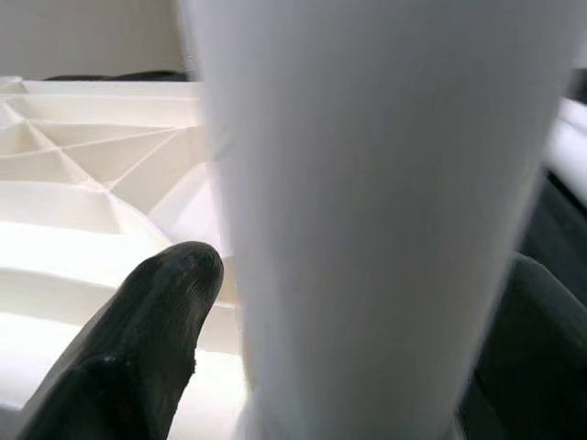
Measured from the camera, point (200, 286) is 0.080m away.
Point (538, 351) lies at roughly 0.065m from the camera.
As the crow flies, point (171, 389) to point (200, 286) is 0.021m.
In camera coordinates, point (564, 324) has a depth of 0.061m.
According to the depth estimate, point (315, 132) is 0.054m from the camera.
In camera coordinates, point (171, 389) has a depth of 0.067m.
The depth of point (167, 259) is 0.079m.
